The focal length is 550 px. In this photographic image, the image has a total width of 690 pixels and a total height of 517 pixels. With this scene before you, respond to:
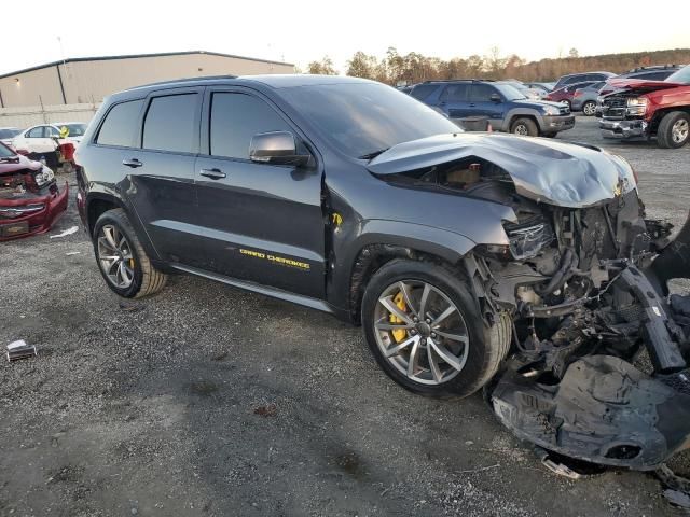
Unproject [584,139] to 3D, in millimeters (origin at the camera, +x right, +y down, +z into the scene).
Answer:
(7080, -3516, 16312)

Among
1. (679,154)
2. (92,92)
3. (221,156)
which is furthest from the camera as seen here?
(92,92)

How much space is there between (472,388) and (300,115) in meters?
2.05

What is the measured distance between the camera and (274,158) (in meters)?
3.58

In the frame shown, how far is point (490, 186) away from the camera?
3.08 metres

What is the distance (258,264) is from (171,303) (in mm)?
1594

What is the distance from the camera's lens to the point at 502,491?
101 inches

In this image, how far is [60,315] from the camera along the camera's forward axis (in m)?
5.09

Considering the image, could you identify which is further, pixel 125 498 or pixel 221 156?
pixel 221 156

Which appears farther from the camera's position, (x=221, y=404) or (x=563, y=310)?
(x=221, y=404)

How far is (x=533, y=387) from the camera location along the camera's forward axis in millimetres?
2934

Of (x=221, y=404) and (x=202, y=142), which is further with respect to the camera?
(x=202, y=142)

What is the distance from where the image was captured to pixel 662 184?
29.7 feet

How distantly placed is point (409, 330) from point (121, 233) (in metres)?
3.07

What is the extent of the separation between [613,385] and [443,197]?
129cm

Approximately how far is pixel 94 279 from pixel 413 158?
14.0 feet

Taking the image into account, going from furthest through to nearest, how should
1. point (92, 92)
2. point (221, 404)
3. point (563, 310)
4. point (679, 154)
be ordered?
point (92, 92) → point (679, 154) → point (221, 404) → point (563, 310)

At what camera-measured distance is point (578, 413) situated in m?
2.74

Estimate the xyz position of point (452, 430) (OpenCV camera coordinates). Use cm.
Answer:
(59, 94, 304)

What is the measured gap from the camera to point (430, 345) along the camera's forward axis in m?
3.21

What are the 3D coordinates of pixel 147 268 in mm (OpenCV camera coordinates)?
(-1801, 93, 5031)

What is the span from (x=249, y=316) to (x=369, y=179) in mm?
1960

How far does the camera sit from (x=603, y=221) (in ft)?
11.4
